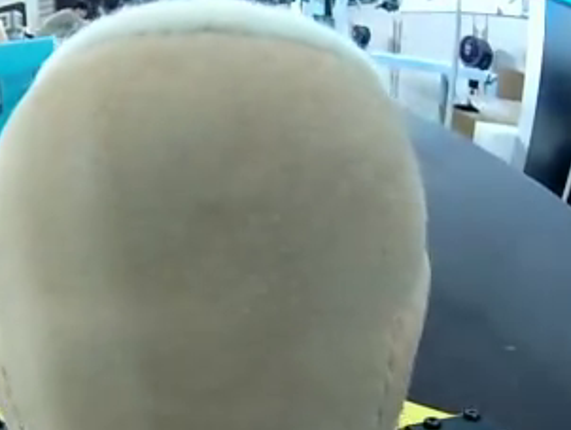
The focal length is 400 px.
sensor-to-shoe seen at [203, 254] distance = 5cm
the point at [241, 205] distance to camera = 5cm
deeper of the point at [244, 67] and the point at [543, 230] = The point at [543, 230]
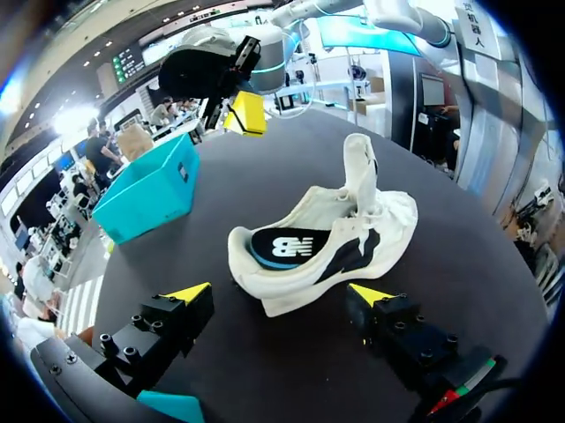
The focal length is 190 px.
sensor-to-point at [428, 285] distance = 19cm
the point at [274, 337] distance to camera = 20cm
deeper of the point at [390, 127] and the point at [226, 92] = The point at [390, 127]
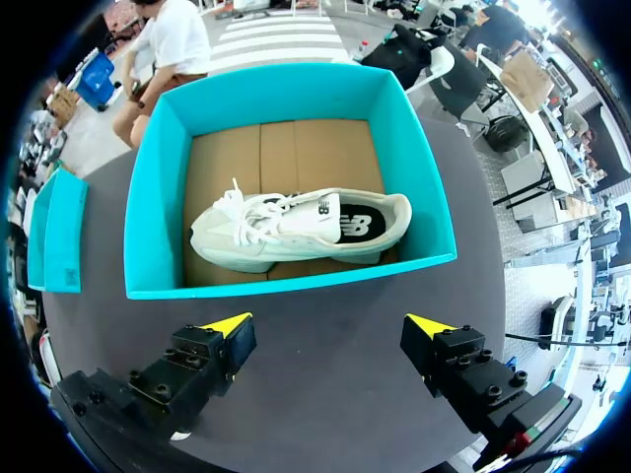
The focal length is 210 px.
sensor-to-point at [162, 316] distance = 26cm
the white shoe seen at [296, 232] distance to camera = 21cm
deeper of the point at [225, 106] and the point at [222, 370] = The point at [225, 106]
